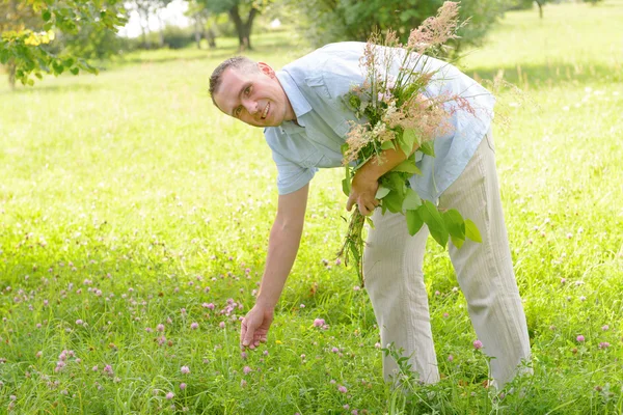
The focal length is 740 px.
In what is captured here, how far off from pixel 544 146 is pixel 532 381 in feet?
15.8

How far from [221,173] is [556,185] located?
11.9 ft

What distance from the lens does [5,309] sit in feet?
14.5

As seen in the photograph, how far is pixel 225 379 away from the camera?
320 cm

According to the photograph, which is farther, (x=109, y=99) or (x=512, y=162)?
(x=109, y=99)

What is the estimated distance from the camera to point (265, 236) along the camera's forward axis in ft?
18.0

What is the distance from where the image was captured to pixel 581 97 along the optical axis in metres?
10.3

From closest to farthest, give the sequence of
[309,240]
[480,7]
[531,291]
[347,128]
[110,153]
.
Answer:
[347,128]
[531,291]
[309,240]
[110,153]
[480,7]

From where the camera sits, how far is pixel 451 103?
9.29 feet

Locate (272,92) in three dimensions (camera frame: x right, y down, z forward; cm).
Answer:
(-14, -42, 268)

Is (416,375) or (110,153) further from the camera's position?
(110,153)

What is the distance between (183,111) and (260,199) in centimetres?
766

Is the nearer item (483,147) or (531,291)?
(483,147)

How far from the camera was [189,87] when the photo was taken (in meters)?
18.9

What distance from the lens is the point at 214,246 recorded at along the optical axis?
5324mm

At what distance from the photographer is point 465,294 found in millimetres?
3076

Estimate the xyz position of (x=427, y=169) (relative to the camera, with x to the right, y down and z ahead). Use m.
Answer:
(0.46, -0.15, 2.92)

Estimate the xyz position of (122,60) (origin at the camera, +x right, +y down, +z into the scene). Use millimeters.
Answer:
(-9138, -7085, 35531)

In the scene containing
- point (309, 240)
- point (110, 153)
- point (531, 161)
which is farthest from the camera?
point (110, 153)

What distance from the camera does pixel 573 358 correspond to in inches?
135

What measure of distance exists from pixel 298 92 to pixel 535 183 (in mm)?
3701

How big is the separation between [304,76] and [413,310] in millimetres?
1143

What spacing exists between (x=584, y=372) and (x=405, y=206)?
1261mm
